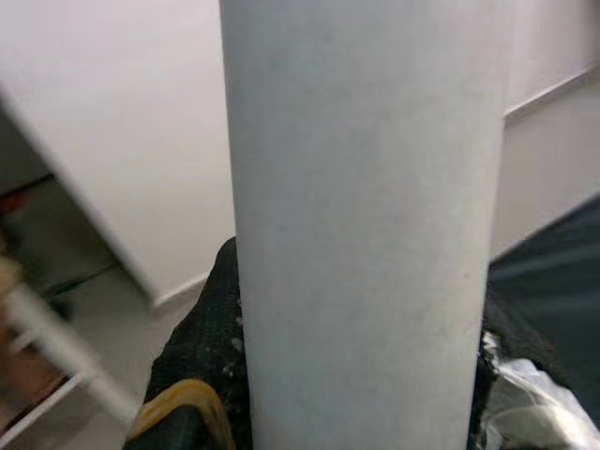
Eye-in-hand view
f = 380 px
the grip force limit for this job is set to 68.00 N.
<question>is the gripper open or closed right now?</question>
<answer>open, fingers apart</answer>
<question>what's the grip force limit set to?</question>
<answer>the grip force limit is 68.00 N.</answer>
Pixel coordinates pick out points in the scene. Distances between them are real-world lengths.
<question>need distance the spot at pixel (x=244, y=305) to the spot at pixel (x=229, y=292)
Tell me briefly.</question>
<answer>Around 10 millimetres, point to point.</answer>
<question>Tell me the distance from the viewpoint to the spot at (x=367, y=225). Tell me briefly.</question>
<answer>Maybe 51 millimetres.</answer>
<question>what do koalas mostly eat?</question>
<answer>eucalyptus leaves</answer>
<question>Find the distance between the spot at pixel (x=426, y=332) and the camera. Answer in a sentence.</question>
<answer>It's 52 millimetres away.</answer>
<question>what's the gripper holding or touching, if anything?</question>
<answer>it seems to have a thick, pale grey pole or tube between its fingers.</answer>
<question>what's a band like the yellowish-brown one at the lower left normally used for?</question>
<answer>holding things together</answer>
